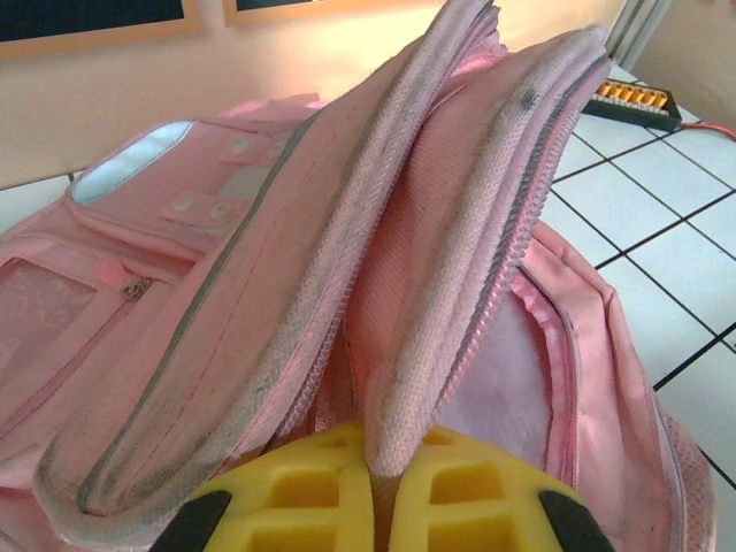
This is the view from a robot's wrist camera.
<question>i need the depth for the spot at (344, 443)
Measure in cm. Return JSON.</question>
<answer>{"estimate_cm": 8.0}</answer>
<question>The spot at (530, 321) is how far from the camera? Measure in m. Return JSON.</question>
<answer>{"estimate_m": 0.295}</answer>
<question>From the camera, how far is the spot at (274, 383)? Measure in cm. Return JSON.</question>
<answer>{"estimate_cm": 9.2}</answer>
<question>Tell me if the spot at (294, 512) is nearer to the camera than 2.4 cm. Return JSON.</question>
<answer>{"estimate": false}</answer>
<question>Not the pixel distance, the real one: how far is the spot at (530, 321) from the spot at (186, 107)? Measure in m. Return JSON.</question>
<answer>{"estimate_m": 0.342}</answer>
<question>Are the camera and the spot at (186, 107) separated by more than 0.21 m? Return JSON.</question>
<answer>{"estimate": true}</answer>
